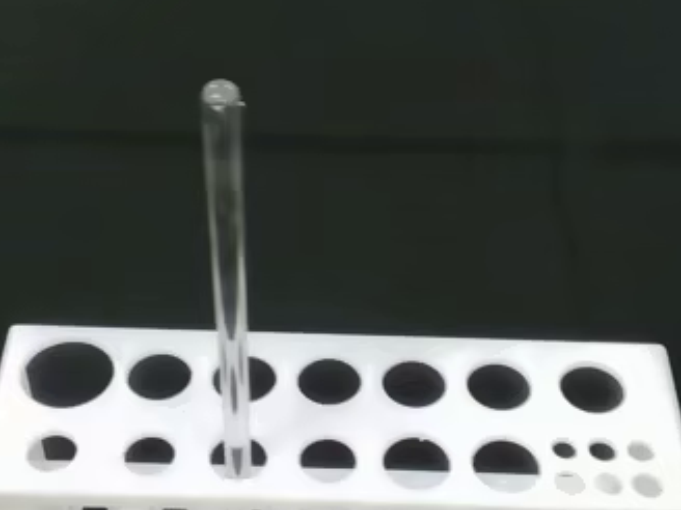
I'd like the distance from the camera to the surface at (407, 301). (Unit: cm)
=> 56.8 cm.
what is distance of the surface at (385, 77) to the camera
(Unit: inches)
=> 26.9 in.
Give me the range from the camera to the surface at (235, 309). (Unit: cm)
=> 32.7 cm.
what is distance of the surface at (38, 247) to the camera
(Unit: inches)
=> 23.0 in.
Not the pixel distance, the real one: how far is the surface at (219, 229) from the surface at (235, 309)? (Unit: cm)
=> 3.0 cm.
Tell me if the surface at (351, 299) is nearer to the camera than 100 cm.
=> Yep.
